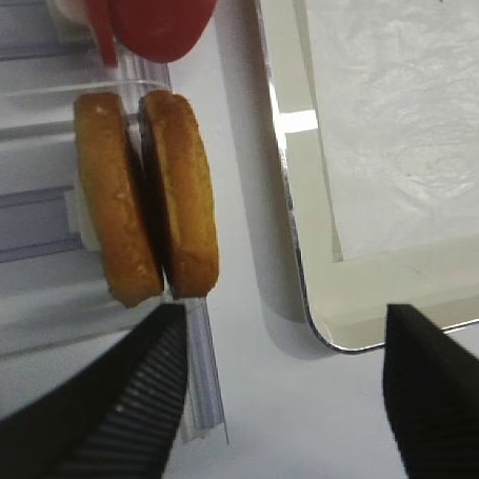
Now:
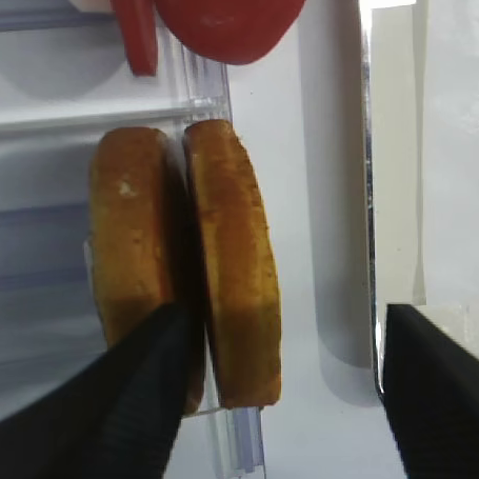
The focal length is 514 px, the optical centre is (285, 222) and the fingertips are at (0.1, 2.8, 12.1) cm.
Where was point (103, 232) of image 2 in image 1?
[86, 132]
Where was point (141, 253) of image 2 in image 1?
[112, 142]
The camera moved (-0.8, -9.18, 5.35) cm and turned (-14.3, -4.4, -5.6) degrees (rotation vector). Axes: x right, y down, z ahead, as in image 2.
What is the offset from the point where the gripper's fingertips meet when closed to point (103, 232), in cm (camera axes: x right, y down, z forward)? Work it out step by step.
Match in image 1: (86, 132)
Lens distortion: small
With the camera's turn undone = (86, 132) rotated by (14.3, 4.4, 5.6) degrees = (132, -24)
Disparity in y = -24 - 232 = -256 px
Pixels from centre = -24 - 222 = -246 px
Depth = (focal length × move down - pixels from centre × move ahead) / disparity = (514 × (-9.18) - (-246) × 5.35) / (-256) = (-4718.52 - (-1316.1)) / (-256) = -3402.42 / (-256) = 13.3 cm
Right of the camera = (x - centre x) × depth / focal length = (103 - 285) × 13.3 / 514 = -4.7 cm
Down from the camera = (y - centre y) × depth / focal length = (232 - 222) × 13.3 / 514 = 0.3 cm
Offset = (right, down, depth) - fingertips = (-4.7, 0.3, 13.3) - (0.1, 2.8, 12.1) = (-4.8, -2.5, 1.2) cm
Between the fingers? no
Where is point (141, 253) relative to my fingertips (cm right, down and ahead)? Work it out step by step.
Match in image 1: (112, 142)
Lens distortion: small
With the camera's turn undone = (112, 142) rotated by (14.3, 4.4, 5.6) degrees = (159, -10)
Disparity in y = -10 - 253 = -263 px
Pixels from centre = -10 - 222 = -232 px
Depth = (focal length × move down - pixels from centre × move ahead) / disparity = (514 × (-9.18) - (-232) × 5.35) / (-263) = (-4718.52 - (-1241.2)) / (-263) = -3477.32 / (-263) = 13.2 cm
Right of the camera = (x - centre x) × depth / focal length = (141 - 285) × 13.2 / 514 = -3.7 cm
Down from the camera = (y - centre y) × depth / focal length = (253 - 222) × 13.2 / 514 = 0.8 cm
Offset = (right, down, depth) - fingertips = (-3.7, 0.8, 13.2) - (0.1, 2.8, 12.1) = (-3.8, -2.0, 1.1) cm
Between the fingers? no
